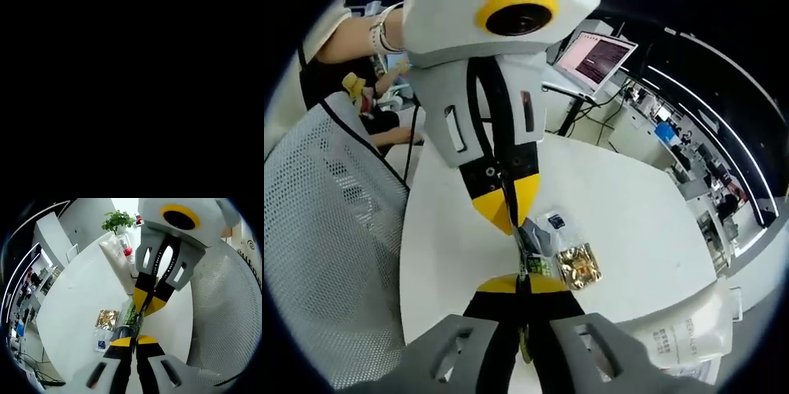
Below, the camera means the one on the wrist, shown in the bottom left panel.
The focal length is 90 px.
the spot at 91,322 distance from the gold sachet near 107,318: 6cm
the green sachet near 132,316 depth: 15cm
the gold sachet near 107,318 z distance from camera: 24cm
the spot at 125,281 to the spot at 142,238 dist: 11cm
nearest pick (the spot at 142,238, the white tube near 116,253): the spot at 142,238
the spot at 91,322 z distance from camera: 25cm
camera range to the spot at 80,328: 25cm
